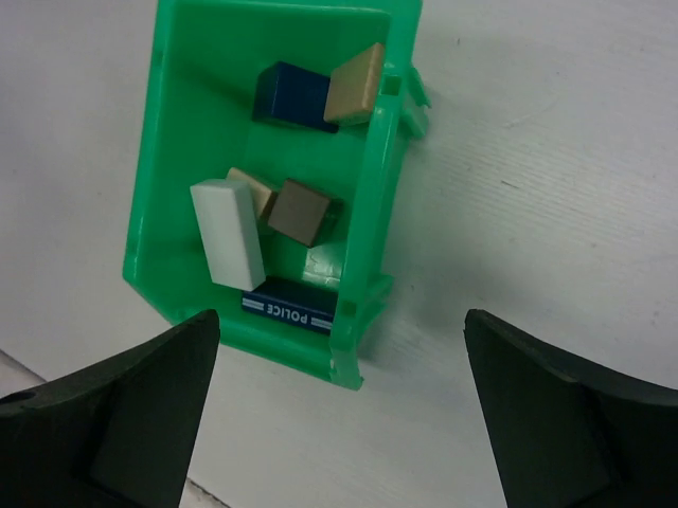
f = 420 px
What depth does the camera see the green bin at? 20.4 centimeters
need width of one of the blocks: 3.0 centimeters
